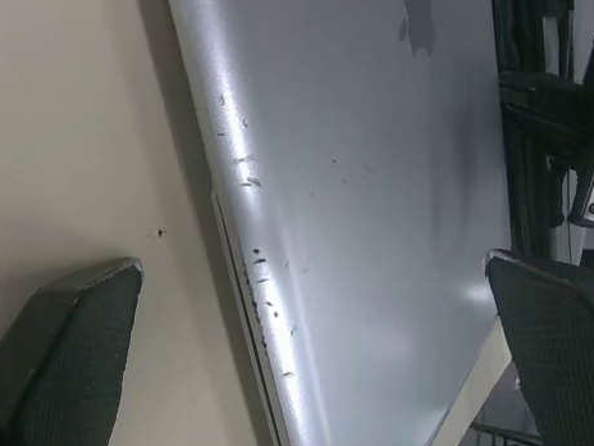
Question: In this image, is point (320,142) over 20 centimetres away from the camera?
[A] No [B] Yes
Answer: A

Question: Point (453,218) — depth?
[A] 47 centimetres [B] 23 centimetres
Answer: B

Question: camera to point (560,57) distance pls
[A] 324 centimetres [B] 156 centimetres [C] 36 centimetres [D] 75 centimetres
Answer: C

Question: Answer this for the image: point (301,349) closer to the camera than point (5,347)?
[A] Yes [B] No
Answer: B

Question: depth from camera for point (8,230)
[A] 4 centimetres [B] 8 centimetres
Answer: B

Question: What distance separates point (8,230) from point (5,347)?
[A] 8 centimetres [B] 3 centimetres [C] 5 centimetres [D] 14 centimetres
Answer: B

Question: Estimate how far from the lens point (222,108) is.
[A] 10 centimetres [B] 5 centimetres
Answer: A

